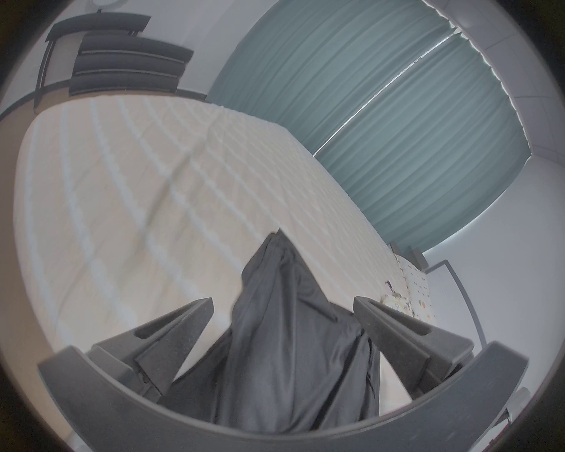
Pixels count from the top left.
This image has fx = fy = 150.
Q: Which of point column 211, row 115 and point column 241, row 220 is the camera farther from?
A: point column 211, row 115
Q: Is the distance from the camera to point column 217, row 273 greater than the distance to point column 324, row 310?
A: no
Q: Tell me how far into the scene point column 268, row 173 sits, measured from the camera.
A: 0.448 m
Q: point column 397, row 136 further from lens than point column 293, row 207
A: yes
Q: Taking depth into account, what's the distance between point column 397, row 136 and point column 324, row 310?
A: 1.616 m
